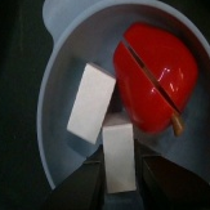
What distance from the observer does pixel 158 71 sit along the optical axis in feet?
0.411

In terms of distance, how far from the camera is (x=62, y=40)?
122 millimetres

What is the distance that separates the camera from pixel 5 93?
0.195 m

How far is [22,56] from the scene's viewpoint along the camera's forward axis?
0.619 feet

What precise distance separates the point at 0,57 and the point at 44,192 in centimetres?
10.6

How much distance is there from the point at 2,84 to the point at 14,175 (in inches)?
2.72

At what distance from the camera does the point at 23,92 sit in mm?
193

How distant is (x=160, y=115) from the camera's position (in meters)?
0.129

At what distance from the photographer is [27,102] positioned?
19.4 centimetres

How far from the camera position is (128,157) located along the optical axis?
0.125 metres

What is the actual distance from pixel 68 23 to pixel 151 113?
0.067m

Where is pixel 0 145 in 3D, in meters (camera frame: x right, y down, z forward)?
(-0.103, 0.030, 0.203)

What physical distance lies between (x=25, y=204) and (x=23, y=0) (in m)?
0.147

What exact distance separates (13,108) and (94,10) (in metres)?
0.118

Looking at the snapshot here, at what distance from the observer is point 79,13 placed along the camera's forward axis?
0.418 feet

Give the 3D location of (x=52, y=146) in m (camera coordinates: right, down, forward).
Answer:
(-0.037, 0.022, 0.142)

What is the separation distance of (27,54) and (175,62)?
13.1 centimetres

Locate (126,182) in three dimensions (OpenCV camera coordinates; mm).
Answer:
(14, 37, 125)

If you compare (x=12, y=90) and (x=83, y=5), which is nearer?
(x=83, y=5)

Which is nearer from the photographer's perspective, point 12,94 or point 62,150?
point 62,150

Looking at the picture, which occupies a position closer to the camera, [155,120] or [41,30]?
[155,120]
